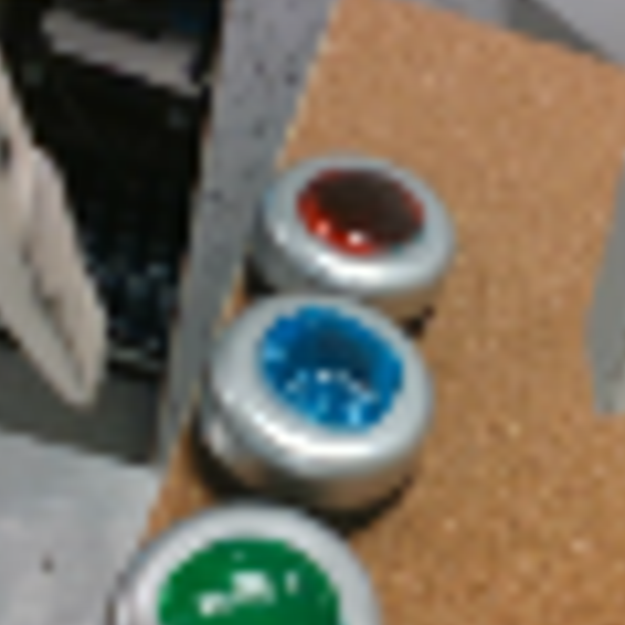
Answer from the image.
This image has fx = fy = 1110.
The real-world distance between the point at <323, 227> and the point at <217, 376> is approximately 7 centimetres.
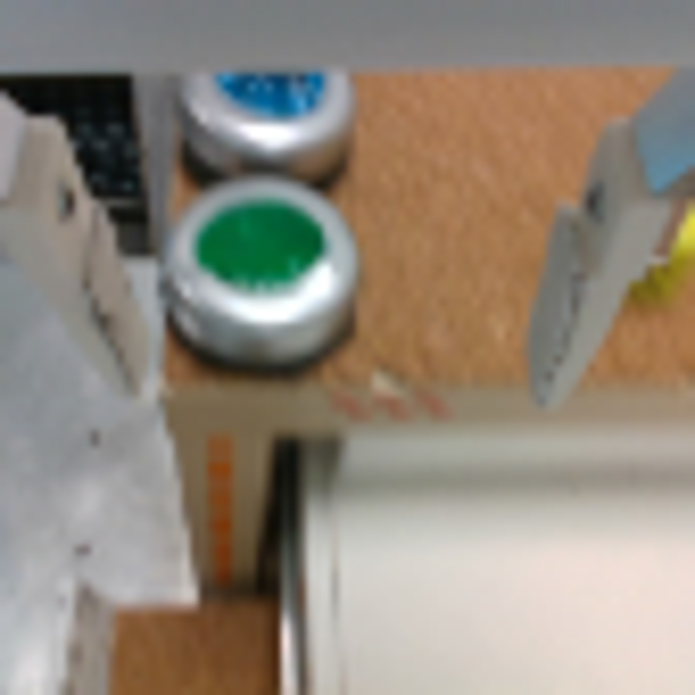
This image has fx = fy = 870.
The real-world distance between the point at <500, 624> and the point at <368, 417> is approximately 12 centimetres.
